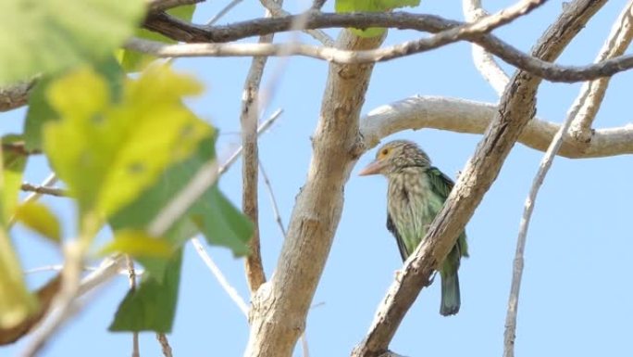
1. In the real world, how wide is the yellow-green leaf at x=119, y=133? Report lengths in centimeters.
11.0 cm
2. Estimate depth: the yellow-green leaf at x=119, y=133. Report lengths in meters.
1.094 m
